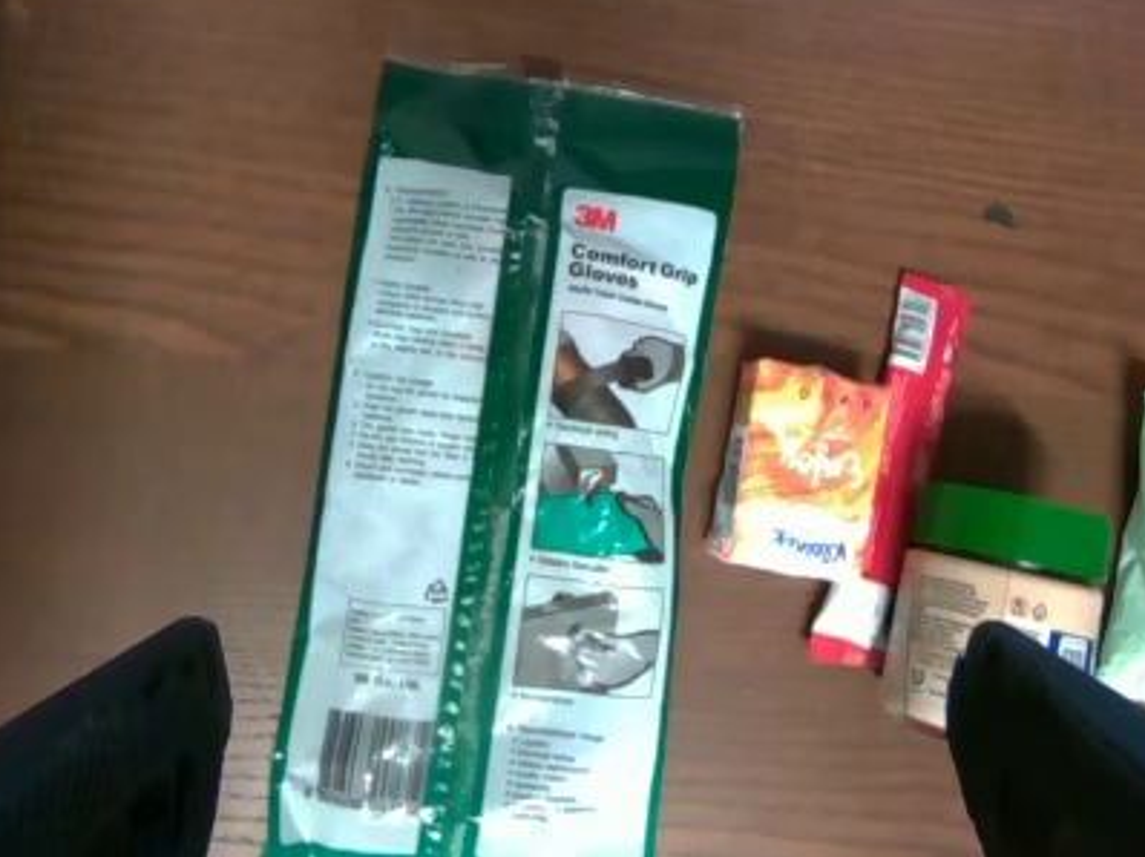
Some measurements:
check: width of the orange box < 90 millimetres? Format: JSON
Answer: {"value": true}
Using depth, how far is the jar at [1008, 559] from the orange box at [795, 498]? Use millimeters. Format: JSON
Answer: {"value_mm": 72}
